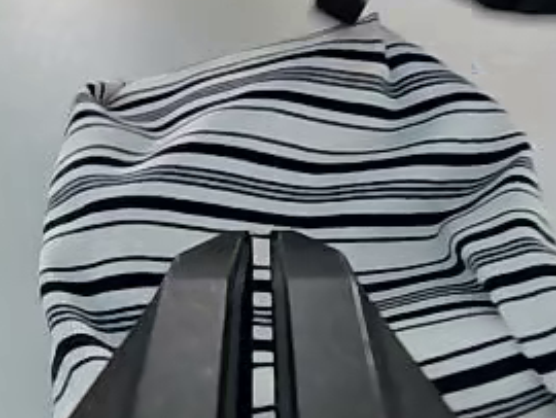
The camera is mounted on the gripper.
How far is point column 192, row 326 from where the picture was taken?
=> That's 7.0 centimetres.
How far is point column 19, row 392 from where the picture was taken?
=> That's 16.6 centimetres.
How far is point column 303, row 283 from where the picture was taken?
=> That's 7.7 centimetres.
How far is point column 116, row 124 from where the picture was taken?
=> That's 22.3 centimetres.
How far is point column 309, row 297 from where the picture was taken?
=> That's 7.4 centimetres.
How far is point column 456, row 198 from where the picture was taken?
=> That's 22.2 centimetres.
